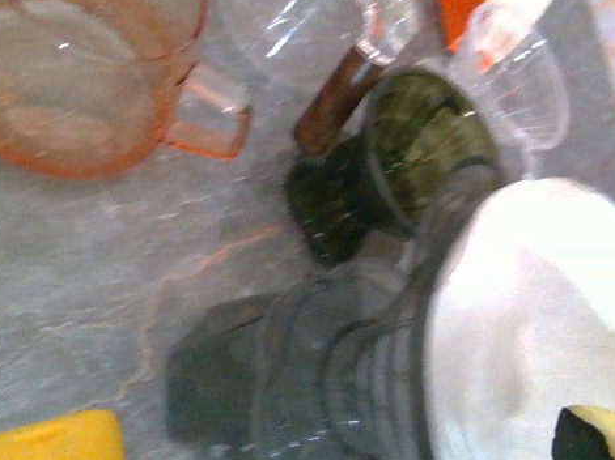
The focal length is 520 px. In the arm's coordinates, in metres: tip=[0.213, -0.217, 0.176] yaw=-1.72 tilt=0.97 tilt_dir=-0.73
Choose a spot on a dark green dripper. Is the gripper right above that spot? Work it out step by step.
Dark green dripper: pixel (376, 183)
Going straight down, the gripper lands at: (99, 421)
Offset right in the image ≈ 0.088 m
Offset up in the image ≈ 0.105 m
Image right, in the arm's axes = (cos(yaw), sin(yaw)) = (cos(-1.72), sin(-1.72)) = (-0.149, -0.989)
Image up, in the arm's axes = (-sin(yaw), cos(yaw)) = (0.989, -0.149)
Move = offset right × image right + offset up × image up = 0.088 × (-0.149, -0.989) + 0.105 × (0.989, -0.149) = (0.091, -0.103) m
Target = tip + move = (0.213, -0.217) + (0.091, -0.103) = (0.304, -0.320) m
Distance to move = √(0.091² + (-0.103)²) = 0.137 m
Lined up (within 0.02 m)? 0.137 ≥ 0.02, so no
